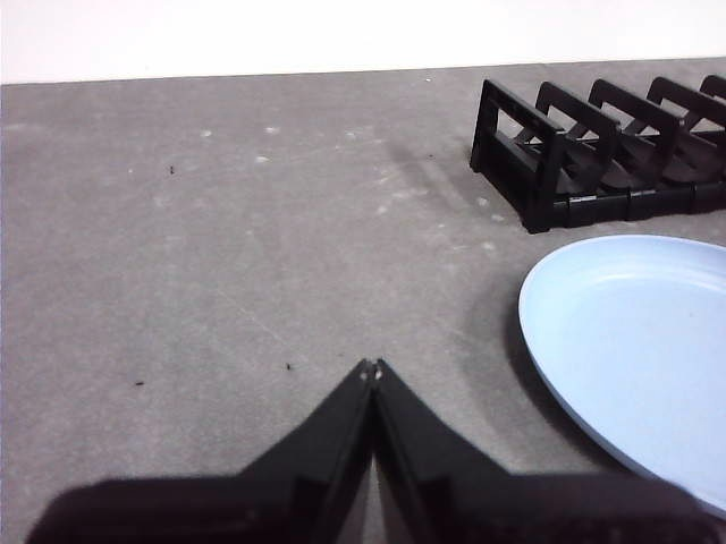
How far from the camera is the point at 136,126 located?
51.4 cm

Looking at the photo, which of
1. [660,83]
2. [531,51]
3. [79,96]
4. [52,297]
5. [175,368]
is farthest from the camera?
[531,51]

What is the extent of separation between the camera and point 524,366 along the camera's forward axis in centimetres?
27.2

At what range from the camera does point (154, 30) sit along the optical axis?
2.020 ft

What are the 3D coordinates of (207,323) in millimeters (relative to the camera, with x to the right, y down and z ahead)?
(-92, 29, 289)

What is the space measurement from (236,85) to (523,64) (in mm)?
410

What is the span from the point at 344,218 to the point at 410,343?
0.455ft

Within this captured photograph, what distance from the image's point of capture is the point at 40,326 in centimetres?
28.2

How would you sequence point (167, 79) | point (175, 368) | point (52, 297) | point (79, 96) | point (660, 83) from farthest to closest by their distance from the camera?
point (167, 79) > point (79, 96) > point (660, 83) > point (52, 297) > point (175, 368)

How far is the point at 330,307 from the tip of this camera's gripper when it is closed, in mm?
173

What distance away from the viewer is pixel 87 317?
288mm

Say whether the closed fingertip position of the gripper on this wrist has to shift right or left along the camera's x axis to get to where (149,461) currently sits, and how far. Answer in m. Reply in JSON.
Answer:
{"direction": "left", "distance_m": 0.094}

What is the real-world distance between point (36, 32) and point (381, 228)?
1.651 feet

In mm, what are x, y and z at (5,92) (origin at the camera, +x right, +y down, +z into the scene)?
(-415, -205, 582)

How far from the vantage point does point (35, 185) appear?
40.9 cm

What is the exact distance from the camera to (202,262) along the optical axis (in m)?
0.334

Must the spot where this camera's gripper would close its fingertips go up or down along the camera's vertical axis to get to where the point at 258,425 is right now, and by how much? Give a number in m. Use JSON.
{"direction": "down", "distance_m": 0.043}

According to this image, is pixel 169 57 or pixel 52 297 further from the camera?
pixel 169 57

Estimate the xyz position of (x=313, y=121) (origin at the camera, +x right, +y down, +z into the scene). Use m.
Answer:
(-0.061, -0.160, 0.544)

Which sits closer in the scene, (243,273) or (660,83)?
(243,273)

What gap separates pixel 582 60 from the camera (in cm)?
78.0

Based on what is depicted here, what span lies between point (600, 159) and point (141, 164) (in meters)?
0.371

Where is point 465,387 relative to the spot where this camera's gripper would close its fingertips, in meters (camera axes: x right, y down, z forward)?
(0.047, 0.031, 0.127)

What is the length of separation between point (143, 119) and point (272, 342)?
0.364 m

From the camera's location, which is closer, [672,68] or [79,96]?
[79,96]

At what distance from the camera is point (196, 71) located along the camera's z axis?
654 mm

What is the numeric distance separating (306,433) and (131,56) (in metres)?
0.669
